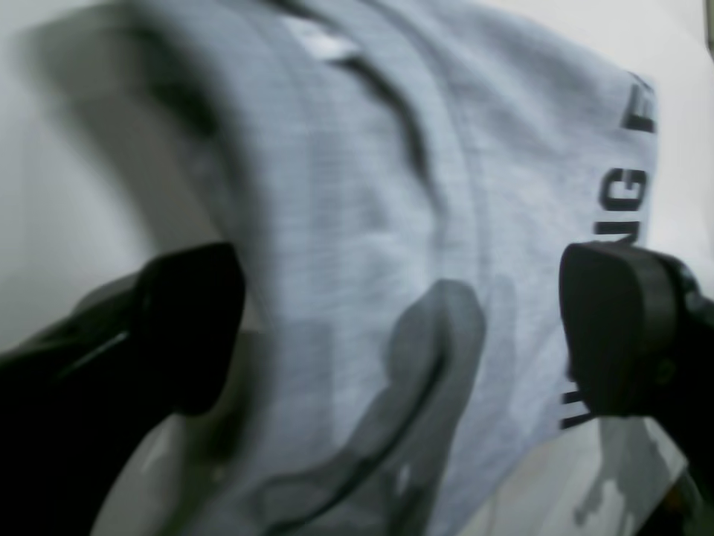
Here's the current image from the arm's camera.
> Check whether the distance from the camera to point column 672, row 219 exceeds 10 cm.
yes
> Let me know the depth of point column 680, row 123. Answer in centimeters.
31.7 cm
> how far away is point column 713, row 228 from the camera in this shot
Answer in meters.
0.363 m
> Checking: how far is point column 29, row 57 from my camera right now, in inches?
4.1 in
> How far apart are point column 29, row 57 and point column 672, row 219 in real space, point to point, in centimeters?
39.4 cm
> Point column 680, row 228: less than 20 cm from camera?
no
